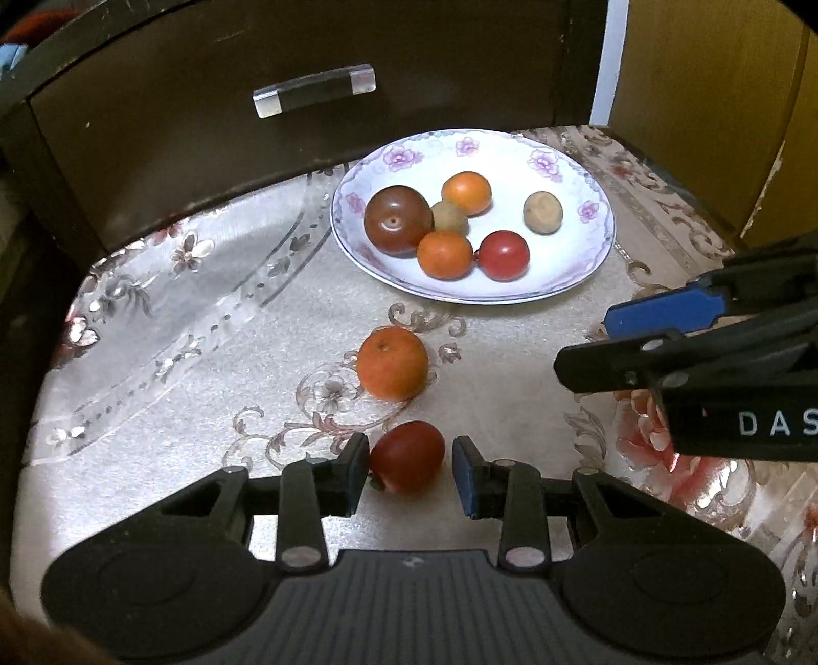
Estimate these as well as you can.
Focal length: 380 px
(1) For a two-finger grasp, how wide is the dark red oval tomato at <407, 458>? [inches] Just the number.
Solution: 1.2
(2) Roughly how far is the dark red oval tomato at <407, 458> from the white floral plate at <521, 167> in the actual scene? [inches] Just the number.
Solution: 9.3
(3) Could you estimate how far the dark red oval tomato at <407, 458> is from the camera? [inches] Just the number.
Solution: 5.6
